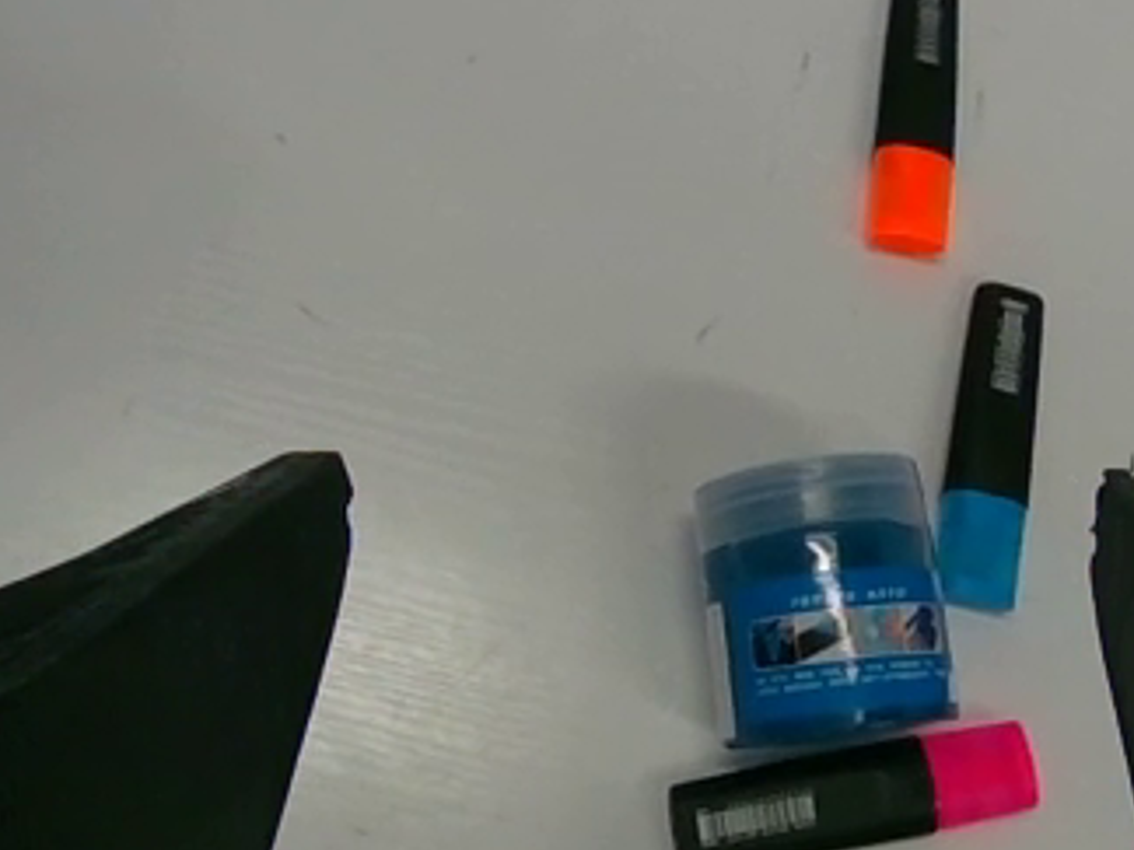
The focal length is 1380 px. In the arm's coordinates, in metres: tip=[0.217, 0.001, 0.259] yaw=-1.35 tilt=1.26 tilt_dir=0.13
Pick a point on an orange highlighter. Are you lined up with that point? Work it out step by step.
Orange highlighter: at (911, 180)
Where the gripper would land, going straight down: (503, 720)
Error right in the picture ≈ 0.116 m
Error up in the picture ≈ 0.171 m
Picture right, in the arm's axes = (cos(yaw), sin(yaw)) = (cos(-1.35), sin(-1.35)) = (0.219, -0.976)
Picture up, in the arm's axes = (-sin(yaw), cos(yaw)) = (0.976, 0.219)
Move = error right * picture right + error up * picture up = 0.116 * (0.219, -0.976) + 0.171 * (0.976, 0.219) = (0.192, -0.076) m
Target = tip + move = (0.217, 0.001) + (0.192, -0.076) = (0.409, -0.075) m
Length of the move = sqrt(0.192^2 + (-0.076)^2) = 0.206 m
Lined up (within 0.02 m)? 0.206 >= 0.02, so no
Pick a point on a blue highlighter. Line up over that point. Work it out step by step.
Blue highlighter: at (995, 407)
Where the gripper would land, going straight down: (503, 720)
Error right in the picture ≈ 0.143 m
Error up in the picture ≈ 0.097 m
Picture right, in the arm's axes = (cos(yaw), sin(yaw)) = (cos(-1.35), sin(-1.35)) = (0.219, -0.976)
Picture up, in the arm's axes = (-sin(yaw), cos(yaw)) = (0.976, 0.219)
Move = error right * picture right + error up * picture up = 0.143 * (0.219, -0.976) + 0.097 * (0.976, 0.219) = (0.126, -0.118) m
Target = tip + move = (0.217, 0.001) + (0.126, -0.118) = (0.343, -0.117) m
Length of the move = sqrt(0.126^2 + (-0.118)^2) = 0.173 m
Lined up to begin with (within 0.02 m)? 0.173 >= 0.02, so no
